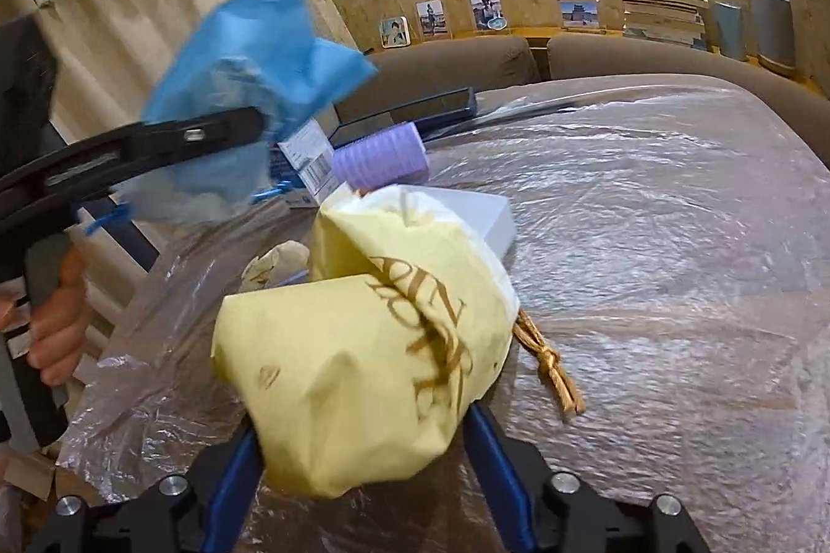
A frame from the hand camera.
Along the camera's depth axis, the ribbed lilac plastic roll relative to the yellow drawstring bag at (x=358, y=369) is farther.
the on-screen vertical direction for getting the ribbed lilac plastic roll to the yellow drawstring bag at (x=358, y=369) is down
